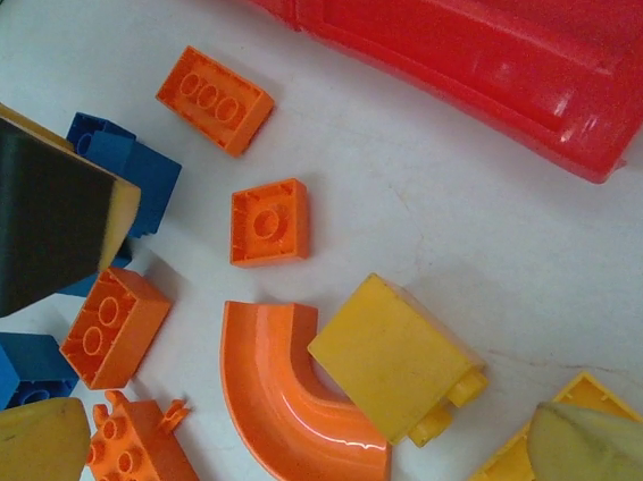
Question: After exchanging the two side halves of this picture, would the left half contain the part of the tray at <486, 59>?
[A] no
[B] yes
Answer: [B] yes

Question: A vertical line starts at the photo's centre and slides sideways. To reach a side edge without ever crossing the tray at <486, 59>, which way should it slide, left or right?
[A] left
[B] right
Answer: [A] left

